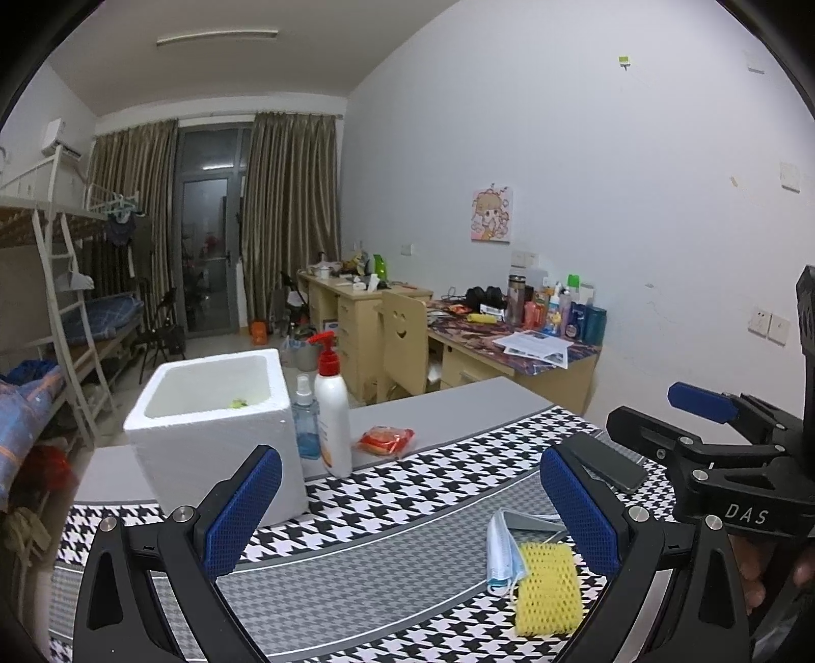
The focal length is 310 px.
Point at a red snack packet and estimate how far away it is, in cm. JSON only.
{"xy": [383, 440], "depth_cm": 45.8}
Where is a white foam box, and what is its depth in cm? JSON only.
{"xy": [188, 438], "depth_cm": 22.5}
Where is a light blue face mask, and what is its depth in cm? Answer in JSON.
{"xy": [505, 562], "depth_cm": 25.0}
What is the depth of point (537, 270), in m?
1.309
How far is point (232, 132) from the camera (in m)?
2.618
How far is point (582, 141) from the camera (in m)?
0.960
